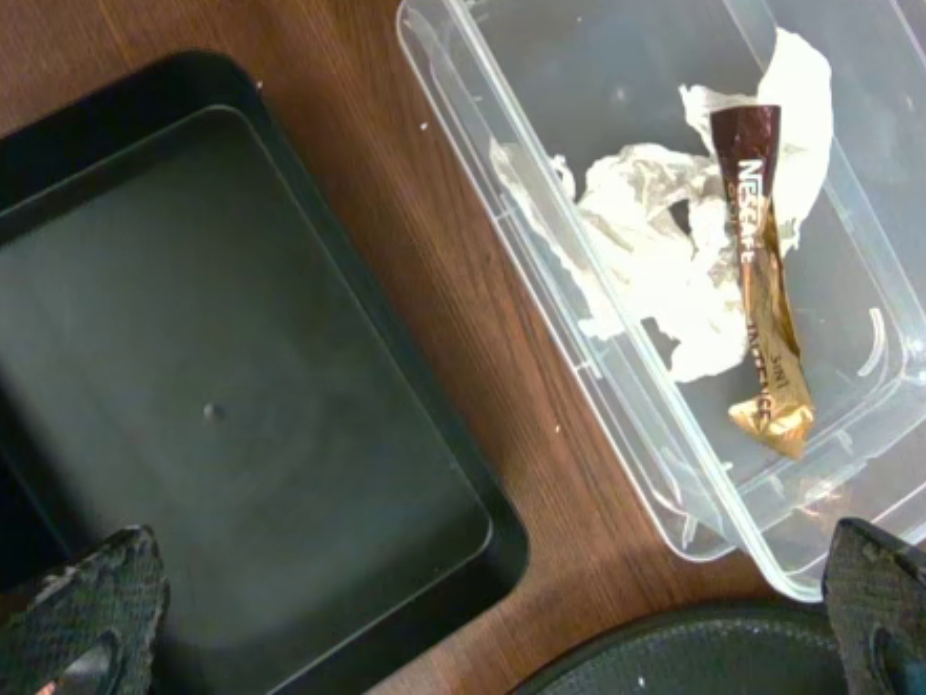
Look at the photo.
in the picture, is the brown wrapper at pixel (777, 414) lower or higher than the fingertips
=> higher
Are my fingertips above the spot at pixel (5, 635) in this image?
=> yes
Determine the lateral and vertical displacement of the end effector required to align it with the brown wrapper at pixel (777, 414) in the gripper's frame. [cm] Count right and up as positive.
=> (+13.7, -11.9)
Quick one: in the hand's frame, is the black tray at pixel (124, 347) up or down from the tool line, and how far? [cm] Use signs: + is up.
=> -7.5
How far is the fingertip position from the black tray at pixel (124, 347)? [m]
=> 0.275
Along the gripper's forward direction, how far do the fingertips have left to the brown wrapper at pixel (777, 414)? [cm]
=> 21.2
